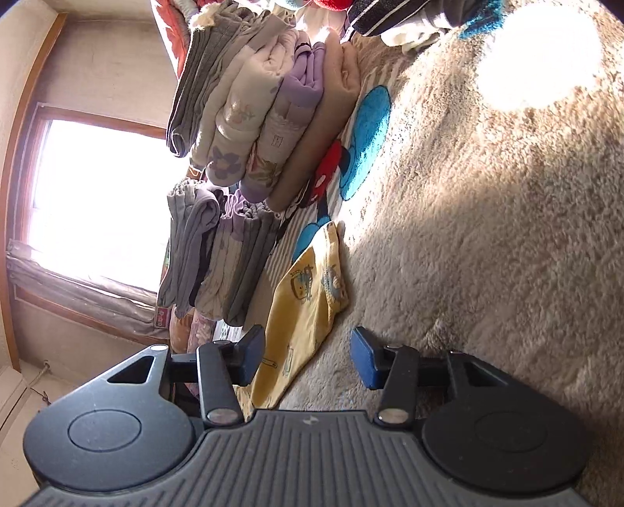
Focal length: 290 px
The range from the camera to the surface at (152, 114) is 143.2 cm.
The range from the camera to the surface at (486, 102) is 9.3 cm.
The range from the camera to the surface at (486, 204) is 8.9 cm.
